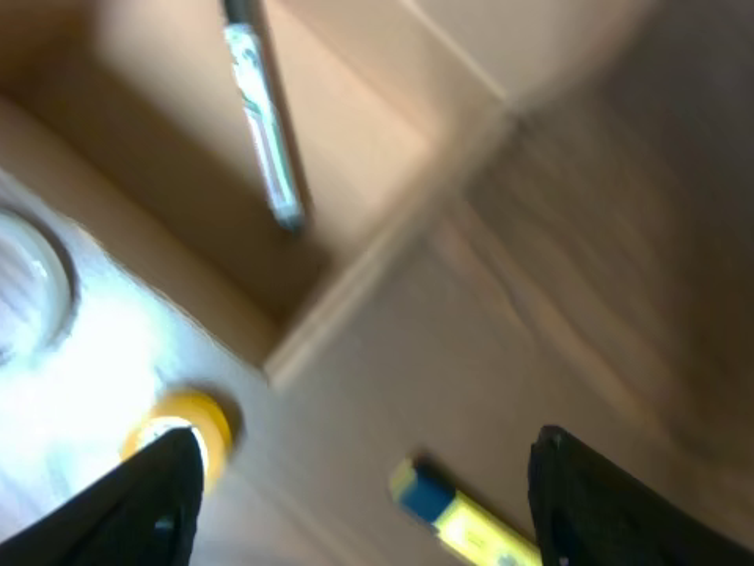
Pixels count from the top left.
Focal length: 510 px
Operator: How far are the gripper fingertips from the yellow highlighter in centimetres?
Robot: 24.1
